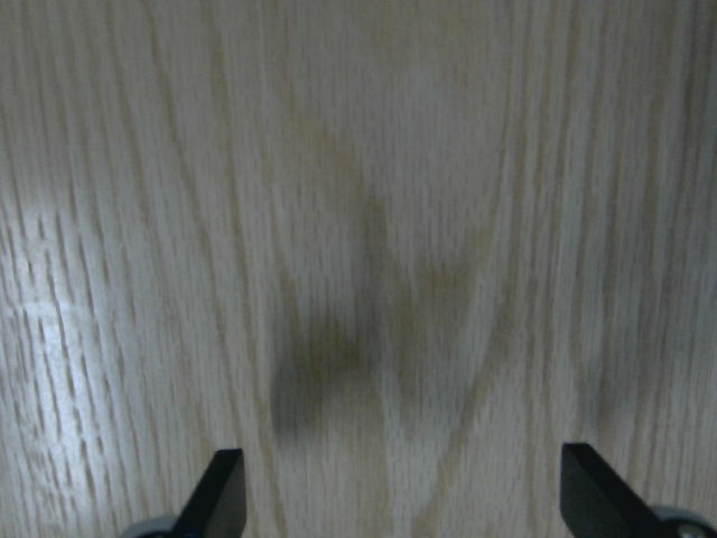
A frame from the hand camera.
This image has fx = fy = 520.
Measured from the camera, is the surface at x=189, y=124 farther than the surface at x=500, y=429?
no
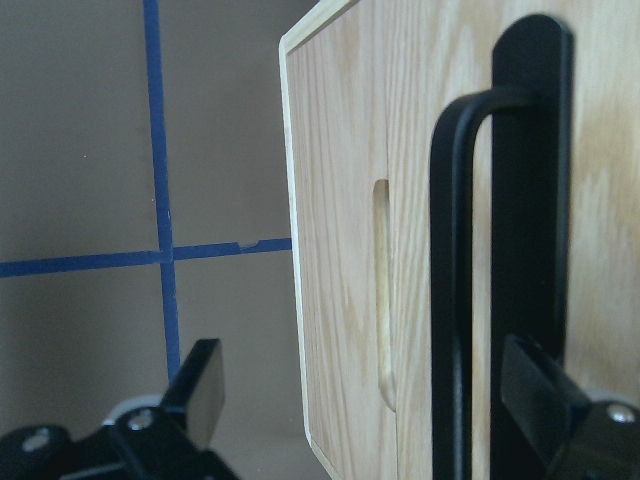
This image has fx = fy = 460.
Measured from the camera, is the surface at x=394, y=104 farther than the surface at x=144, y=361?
no
